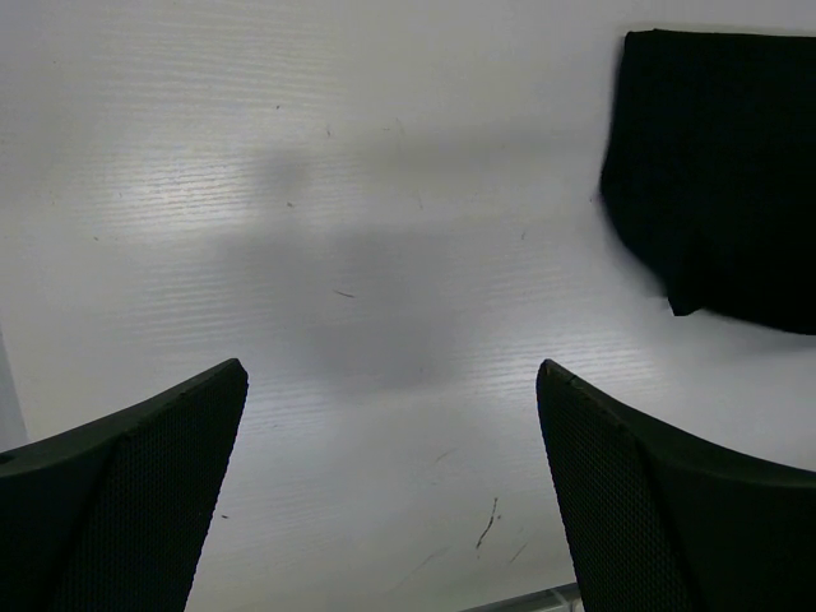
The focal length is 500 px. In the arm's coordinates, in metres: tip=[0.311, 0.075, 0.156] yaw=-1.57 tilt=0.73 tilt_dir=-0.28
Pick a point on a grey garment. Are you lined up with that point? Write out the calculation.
Grey garment: pixel (13, 427)
Where the gripper would land, going straight down: (339, 293)
Error right in the image ≈ -0.173 m
Error up in the image ≈ -0.066 m
Image right, in the arm's axes = (cos(yaw), sin(yaw)) = (cos(-1.57), sin(-1.57)) = (0.001, -1.000)
Image up, in the arm's axes = (-sin(yaw), cos(yaw)) = (1.000, 0.001)
Move = error right × image right + error up × image up = -0.173 × (0.001, -1.000) + (-0.066) × (1.000, 0.001) = (-0.066, 0.173) m
Goal = tip + move = (0.311, 0.075) + (-0.066, 0.173) = (0.245, 0.248) m
Length of the move = √((-0.066)² + 0.173²) = 0.185 m
Lined up (within 0.02 m)? 0.185 ≥ 0.02, so no
